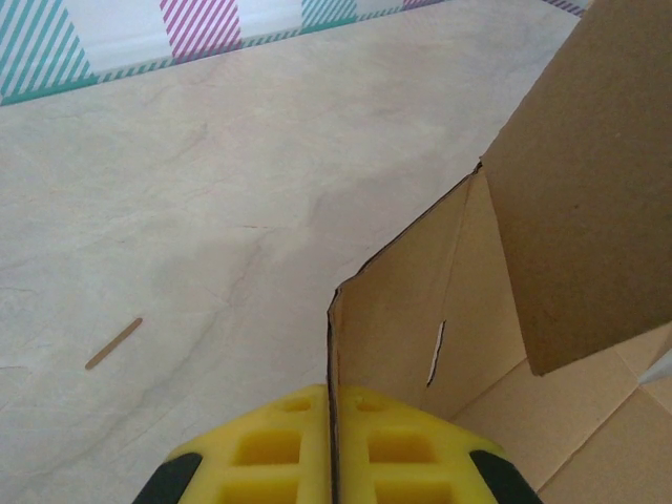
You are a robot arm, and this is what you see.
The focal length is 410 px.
Q: My fingers vs the box at pixel column 584, row 240: how far apart, left to right?
1: left by 54 mm
2: right by 54 mm
A: 2
Q: How far does the camera sit from the small wooden splinter at pixel column 137, row 322?
1: 375 mm
2: 253 mm
3: 171 mm
4: 115 mm
A: 2
Q: Test item: indicate whether the small wooden splinter at pixel column 137, row 322 is located left or right of the gripper.
1: right
2: left
A: 2
Q: Forward distance along the gripper's axis, fingertips to the box at pixel column 584, row 240?
1: 22 mm
2: 12 mm
A: 2
Q: If I want the jaws centered on the box at pixel column 584, row 240 vertically in the wrist view, how far up or down do I go?
1: up by 36 mm
2: down by 36 mm
A: 1
